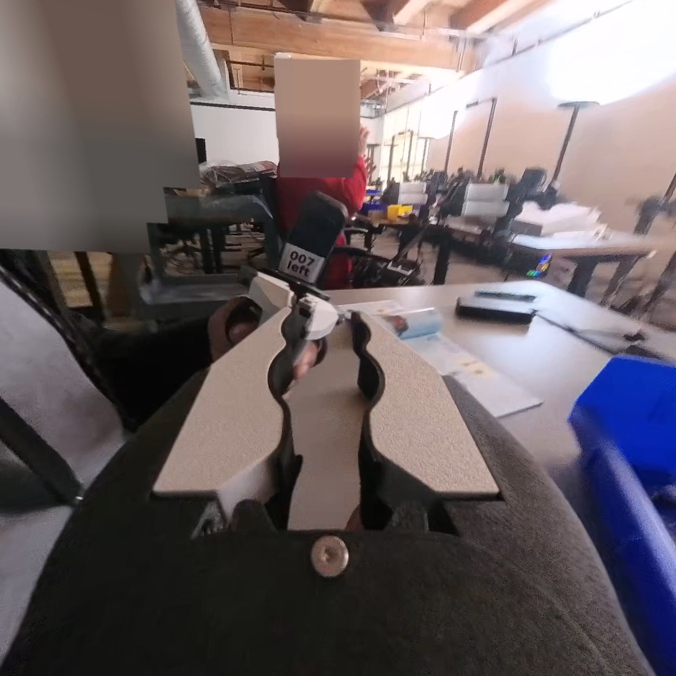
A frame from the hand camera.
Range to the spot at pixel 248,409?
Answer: 8.1 cm
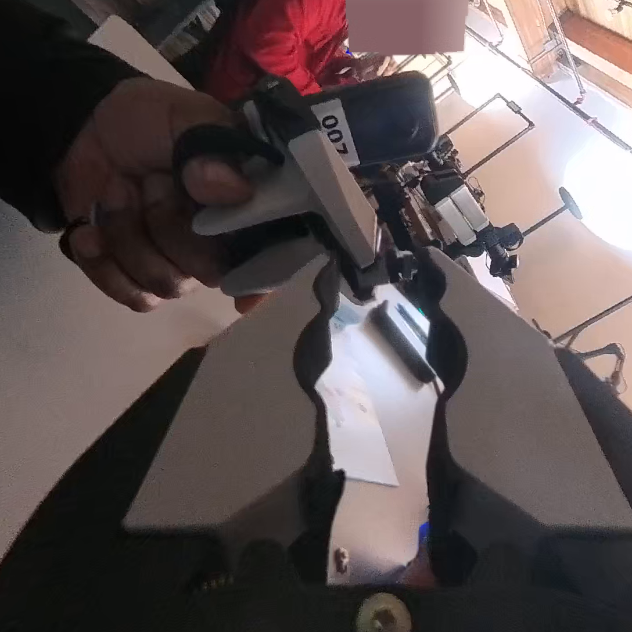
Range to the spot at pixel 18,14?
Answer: 23.9 cm
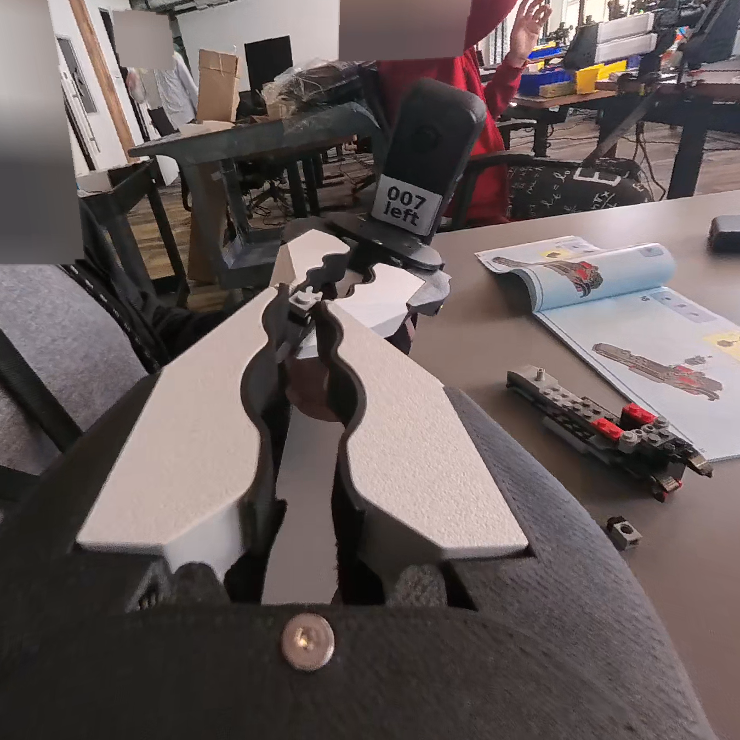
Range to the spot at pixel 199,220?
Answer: 190.8 cm
